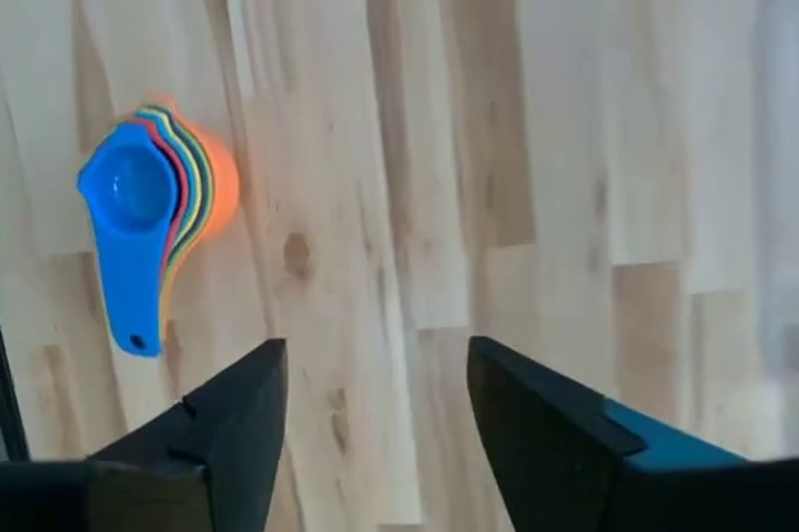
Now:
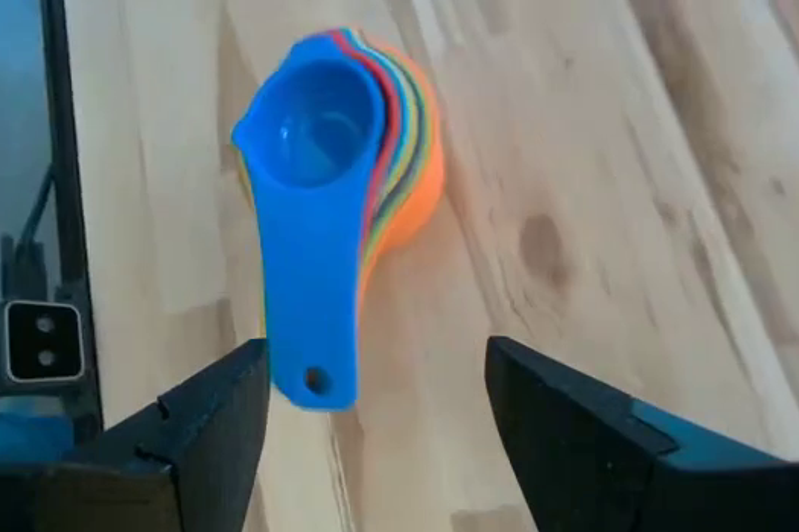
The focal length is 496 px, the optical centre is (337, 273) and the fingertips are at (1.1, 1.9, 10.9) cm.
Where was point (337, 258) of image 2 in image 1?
[147, 277]
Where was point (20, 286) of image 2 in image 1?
out of view
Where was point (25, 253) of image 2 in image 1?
out of view
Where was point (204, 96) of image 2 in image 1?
[61, 82]
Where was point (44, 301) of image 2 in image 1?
out of view
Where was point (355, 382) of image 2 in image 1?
[159, 340]
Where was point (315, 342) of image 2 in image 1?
[135, 321]
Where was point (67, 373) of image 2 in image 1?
out of view
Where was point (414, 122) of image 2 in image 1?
[200, 195]
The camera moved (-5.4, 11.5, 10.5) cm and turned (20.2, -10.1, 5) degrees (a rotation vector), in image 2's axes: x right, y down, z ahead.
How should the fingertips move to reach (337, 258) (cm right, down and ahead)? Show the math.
In image 1: (147, 277)
Lens distortion: small
Without the rotation = (147, 277) rotated by (-20.2, 10.1, -5) degrees = (242, 469)
Parallax in y = 469 - 258 = 211 px
Pixels from centre = 469 - 273 = 196 px
Depth = (focal length * move down - pixels from centre * move ahead) / parallax = (496 * 11.5 - 196 * 10.5) / 211 = (5704 - 2058) / 211 = 3646 / 211 = 17.3 cm
Right of the camera = (x - centre x) * depth / focal length = (337 - 337) * 17.3 / 496 = 0.0 cm
Down from the camera = (y - centre y) * depth / focal length = (258 - 273) * 17.3 / 496 = -0.5 cm
Offset = (right, down, depth) - fingertips = (0.0, -0.5, 17.3) - (1.1, 1.9, 10.9) = (-1.1, -2.4, 6.4) cm
Between the fingers? no
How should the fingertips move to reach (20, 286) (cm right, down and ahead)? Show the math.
In image 1: out of view, so can't triangulate
Depth by eye ~ 27.0 cm
Right of the camera ~ -17.5 cm
Down from the camera ~ 0.7 cm
Offset = (right, down, depth) - fingertips = (-17.5, 0.7, 27.0) - (1.1, 1.9, 10.9) = (-18.6, -1.2, 16.1) cm
Between the fingers? no
